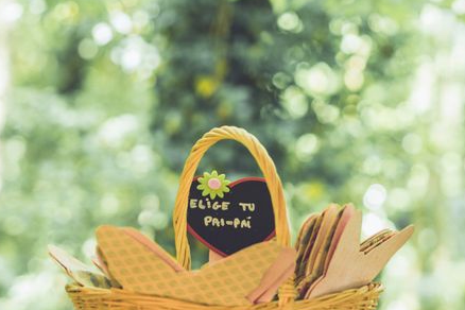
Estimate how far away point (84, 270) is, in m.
2.316
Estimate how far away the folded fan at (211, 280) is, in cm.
223.2
